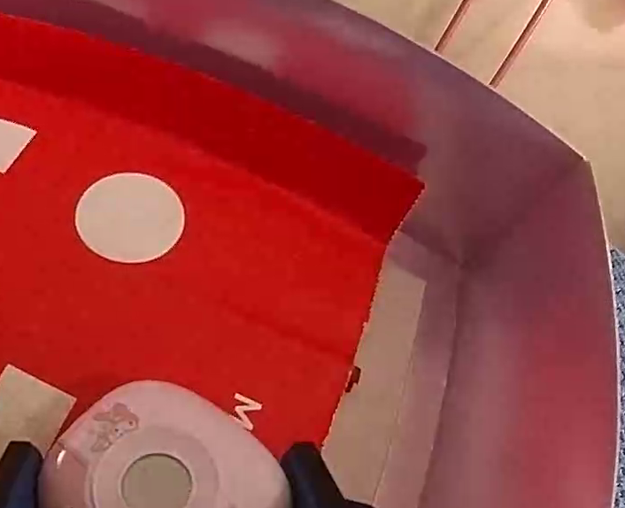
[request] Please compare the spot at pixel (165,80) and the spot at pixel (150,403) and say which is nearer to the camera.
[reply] spot at pixel (150,403)
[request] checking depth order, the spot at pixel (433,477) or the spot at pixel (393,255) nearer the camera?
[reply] spot at pixel (433,477)
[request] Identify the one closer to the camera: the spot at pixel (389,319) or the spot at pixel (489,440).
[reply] spot at pixel (489,440)
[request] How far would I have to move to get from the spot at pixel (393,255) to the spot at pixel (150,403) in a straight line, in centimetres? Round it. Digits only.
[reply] 11
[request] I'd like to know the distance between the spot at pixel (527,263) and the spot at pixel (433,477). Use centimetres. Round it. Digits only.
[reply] 7
